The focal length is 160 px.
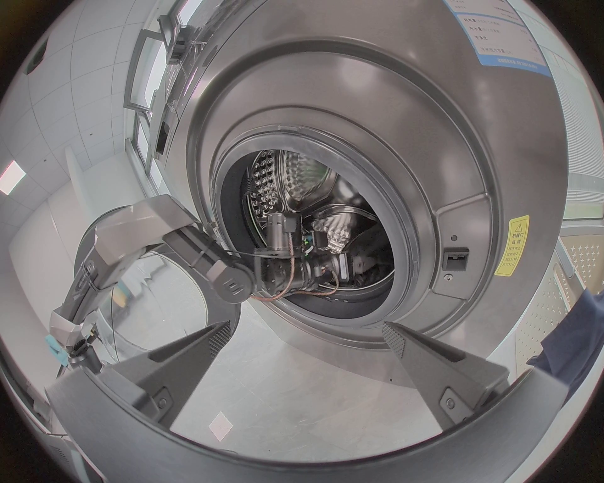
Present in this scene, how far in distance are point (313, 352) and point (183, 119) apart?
0.636m

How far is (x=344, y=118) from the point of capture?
0.323 feet

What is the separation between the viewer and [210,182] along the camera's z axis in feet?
0.767

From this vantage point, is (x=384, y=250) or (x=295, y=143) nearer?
(x=295, y=143)

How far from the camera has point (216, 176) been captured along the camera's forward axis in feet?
0.686

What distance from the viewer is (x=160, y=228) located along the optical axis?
0.527ft

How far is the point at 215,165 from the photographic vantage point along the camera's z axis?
0.199 metres

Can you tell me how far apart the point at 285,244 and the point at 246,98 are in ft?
0.582

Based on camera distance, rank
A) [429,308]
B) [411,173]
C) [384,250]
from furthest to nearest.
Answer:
[384,250], [429,308], [411,173]

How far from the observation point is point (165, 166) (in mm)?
289

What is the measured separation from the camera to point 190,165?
0.752 ft

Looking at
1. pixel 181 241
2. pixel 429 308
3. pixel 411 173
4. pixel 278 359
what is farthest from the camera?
pixel 278 359

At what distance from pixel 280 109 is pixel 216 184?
5.99 inches

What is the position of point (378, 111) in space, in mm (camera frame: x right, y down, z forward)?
(49, -84, 83)

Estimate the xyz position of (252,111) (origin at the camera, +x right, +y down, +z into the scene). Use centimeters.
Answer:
(-4.8, -12.5, 12.9)

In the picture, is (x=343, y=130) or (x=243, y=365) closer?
(x=343, y=130)

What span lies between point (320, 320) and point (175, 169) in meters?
0.424

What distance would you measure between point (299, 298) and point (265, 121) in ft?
1.036

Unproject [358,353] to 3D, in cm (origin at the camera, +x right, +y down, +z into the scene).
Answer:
(11.8, 24.0, 29.3)

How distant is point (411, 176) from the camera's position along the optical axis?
9.8cm

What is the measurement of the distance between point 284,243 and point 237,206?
13.8 cm

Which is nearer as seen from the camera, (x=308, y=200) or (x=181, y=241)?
(x=181, y=241)

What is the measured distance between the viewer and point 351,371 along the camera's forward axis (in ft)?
1.326
